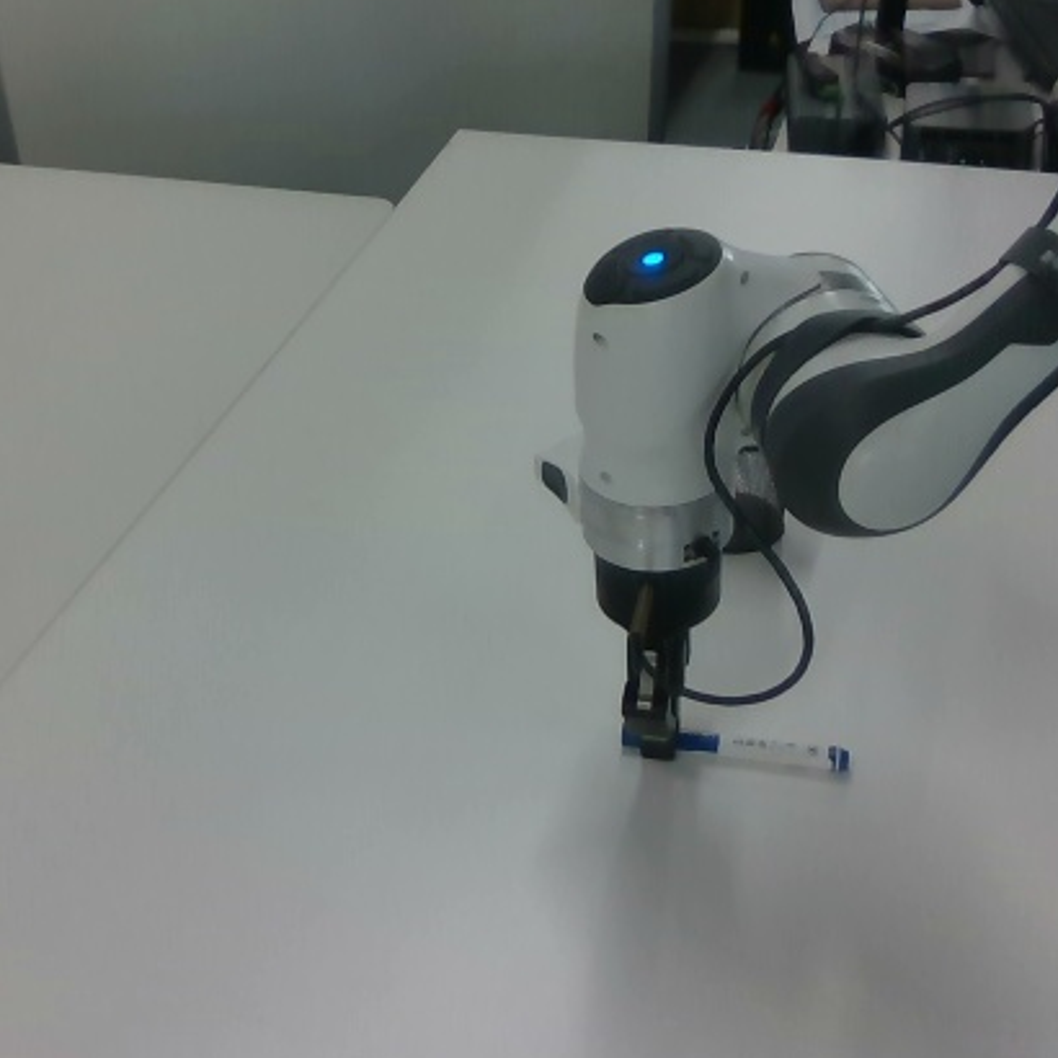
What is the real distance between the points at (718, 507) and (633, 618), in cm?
9.0
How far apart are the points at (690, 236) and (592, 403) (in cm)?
10.0
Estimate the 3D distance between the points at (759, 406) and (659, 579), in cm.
13.3
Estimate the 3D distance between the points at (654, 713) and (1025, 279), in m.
0.326
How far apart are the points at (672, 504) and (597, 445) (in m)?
0.052
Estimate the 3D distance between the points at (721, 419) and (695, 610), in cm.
13.3
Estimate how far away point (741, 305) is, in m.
0.812
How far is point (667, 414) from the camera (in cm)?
81.8
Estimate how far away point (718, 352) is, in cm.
81.0
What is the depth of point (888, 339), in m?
0.778
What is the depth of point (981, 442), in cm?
76.1
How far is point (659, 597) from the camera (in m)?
0.907
